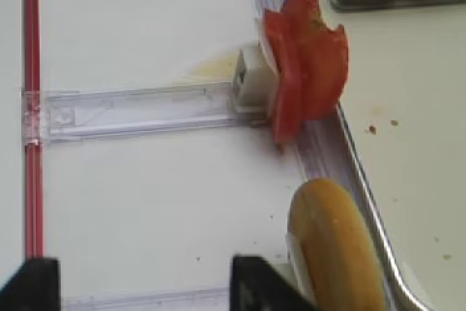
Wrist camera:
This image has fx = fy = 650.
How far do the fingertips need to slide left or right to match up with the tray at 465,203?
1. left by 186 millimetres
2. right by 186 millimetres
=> 2.
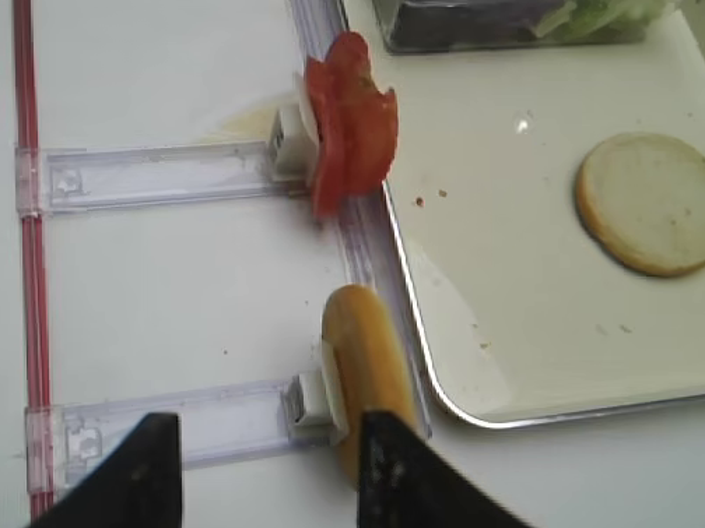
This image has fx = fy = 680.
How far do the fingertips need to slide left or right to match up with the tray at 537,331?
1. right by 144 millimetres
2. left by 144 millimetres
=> 1.
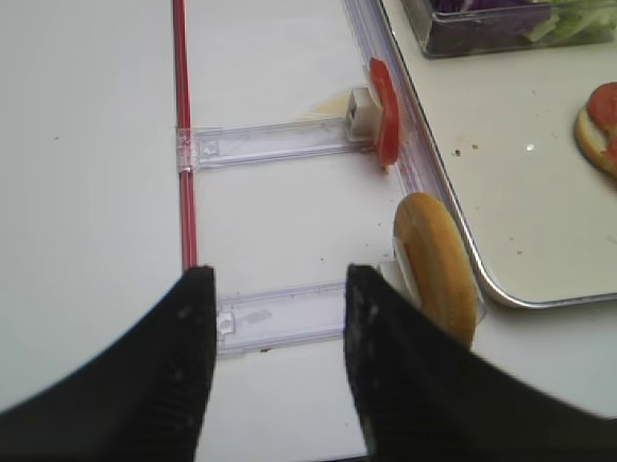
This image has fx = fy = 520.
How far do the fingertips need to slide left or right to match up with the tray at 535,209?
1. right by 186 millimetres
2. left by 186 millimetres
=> 1.
